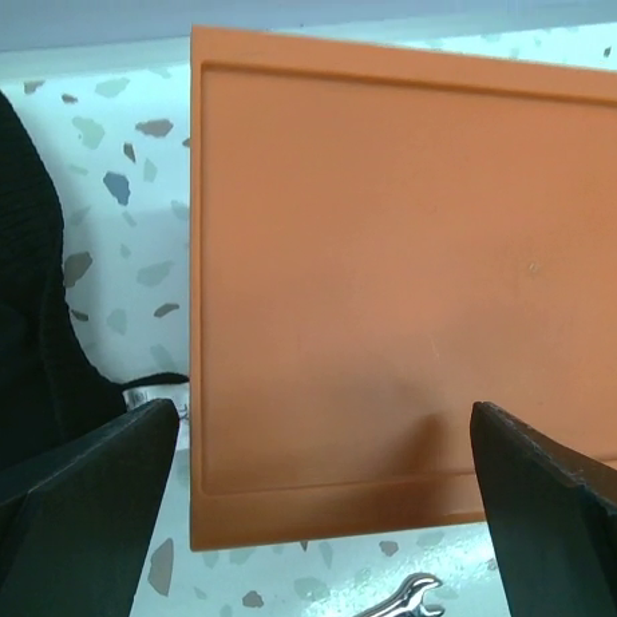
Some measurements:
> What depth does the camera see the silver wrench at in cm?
28.9 centimeters
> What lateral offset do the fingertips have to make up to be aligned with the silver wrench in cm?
right: 3.7 centimeters
